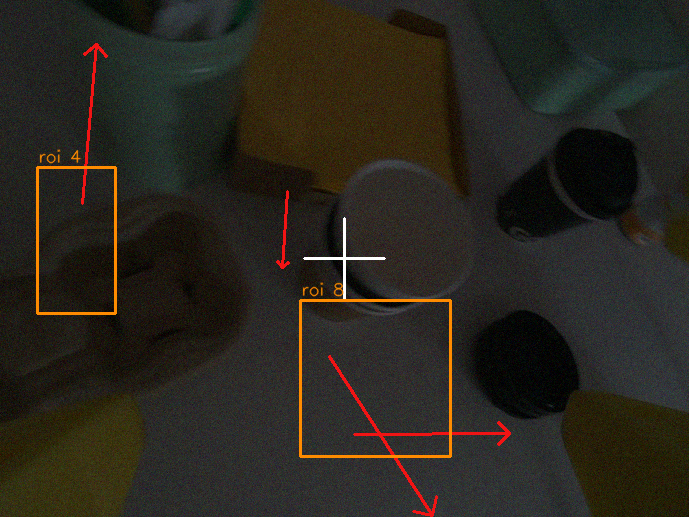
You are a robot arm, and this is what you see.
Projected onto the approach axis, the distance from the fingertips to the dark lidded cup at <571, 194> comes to 28 cm.
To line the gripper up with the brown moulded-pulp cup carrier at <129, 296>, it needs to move 14 cm to the left.
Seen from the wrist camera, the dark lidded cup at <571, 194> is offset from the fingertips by 19 cm to the right.
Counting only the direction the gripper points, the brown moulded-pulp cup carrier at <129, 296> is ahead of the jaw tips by 16 cm.
